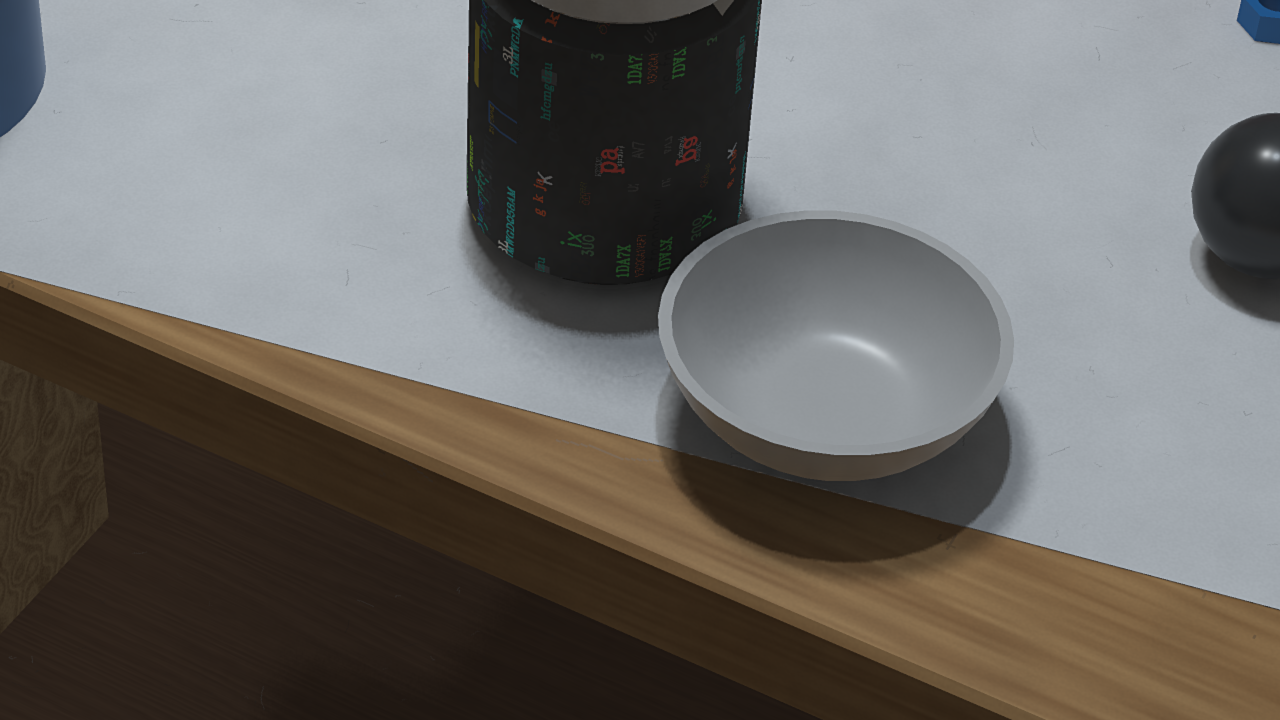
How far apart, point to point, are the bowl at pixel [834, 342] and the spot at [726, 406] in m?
0.036 m

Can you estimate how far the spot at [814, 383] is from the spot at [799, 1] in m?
0.149 m

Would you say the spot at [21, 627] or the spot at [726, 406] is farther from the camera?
the spot at [21, 627]

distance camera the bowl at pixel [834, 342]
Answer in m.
0.731 m

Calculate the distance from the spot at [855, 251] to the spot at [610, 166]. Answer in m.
0.062 m

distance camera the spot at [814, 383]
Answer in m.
0.720 m

